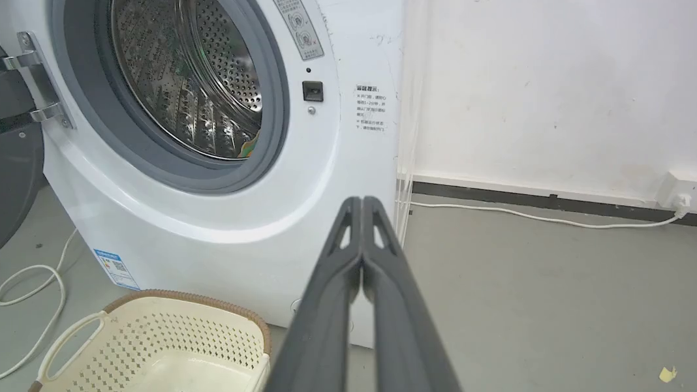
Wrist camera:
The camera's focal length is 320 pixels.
camera to the spot at pixel column 393, row 15 distance pls
(in cm) A rough figure will do. Reply in plain English.
=> 27 cm from the camera.
Determine whether the spot at pixel column 210, row 360 is positioned farther from the camera than the spot at pixel column 469, row 207.
=> no
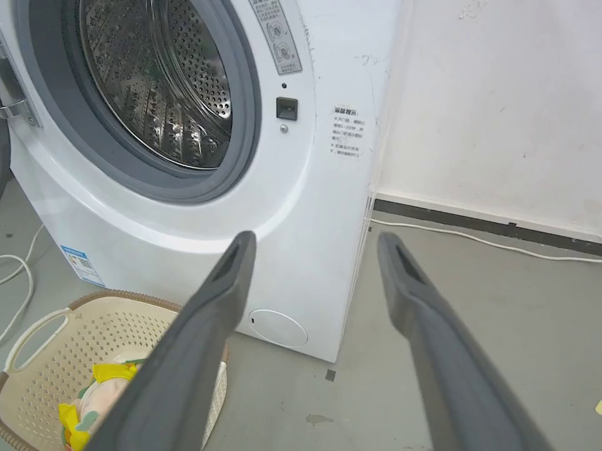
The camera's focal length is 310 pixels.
camera to the spot at pixel column 389, row 249 distance pls
(in cm) A rough figure will do. Reply in plain English.
=> 10 cm from the camera.
Determine whether the spot at pixel column 472, row 289 is positioned farther from the camera than the spot at pixel column 342, row 215.
=> yes
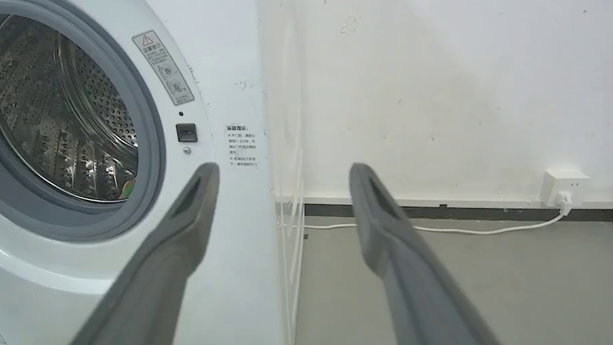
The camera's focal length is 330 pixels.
camera to the socket near column 563, row 187 distance pls
(in cm) A rough figure will do. Reply in plain English.
=> 91 cm from the camera.
Determine whether the spot at pixel column 77, row 222 is positioned farther from the camera than the spot at pixel column 469, row 262.
=> no
